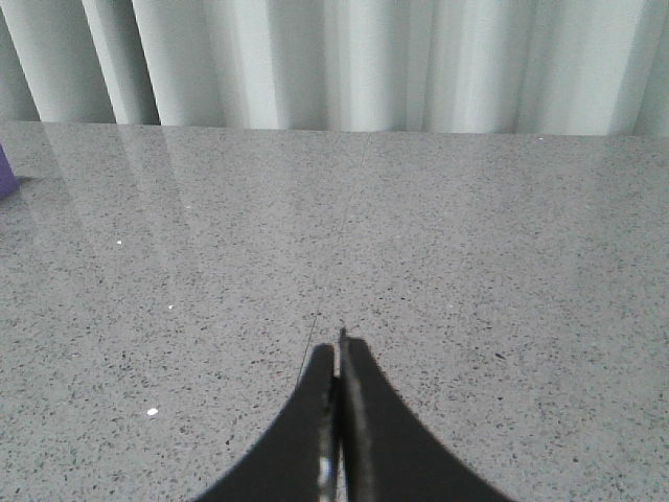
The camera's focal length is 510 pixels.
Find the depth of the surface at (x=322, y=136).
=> 63 cm
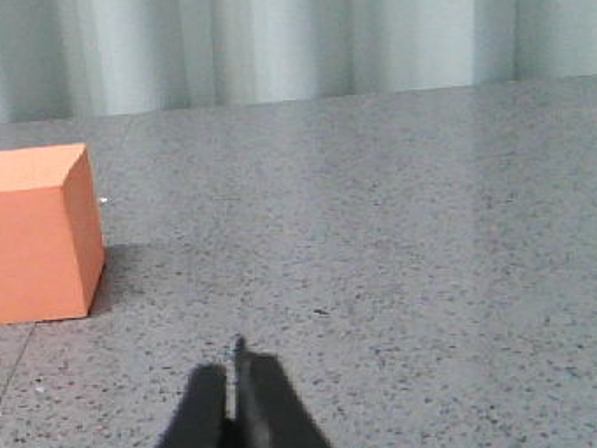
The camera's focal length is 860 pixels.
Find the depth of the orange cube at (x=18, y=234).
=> 36 cm
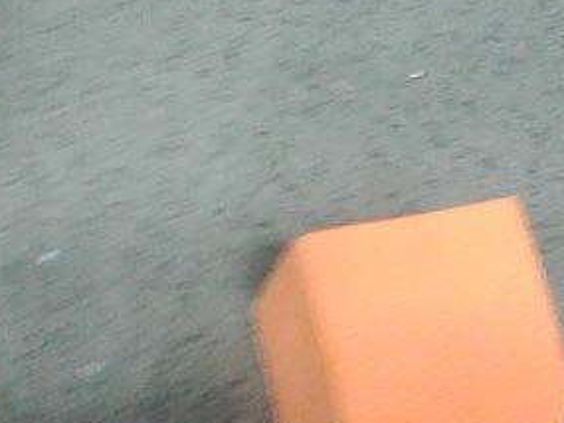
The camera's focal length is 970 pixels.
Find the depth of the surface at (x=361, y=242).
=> 23 cm
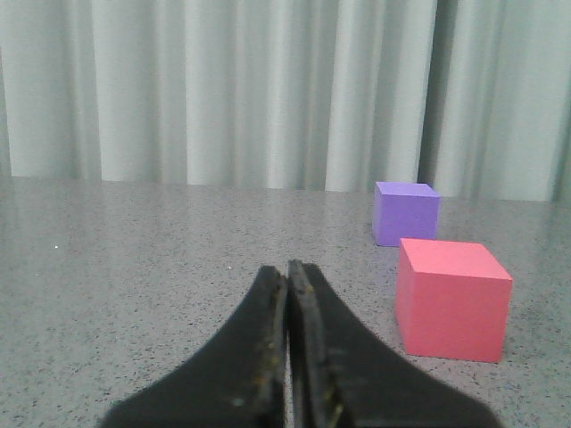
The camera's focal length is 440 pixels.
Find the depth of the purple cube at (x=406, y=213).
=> 47 cm
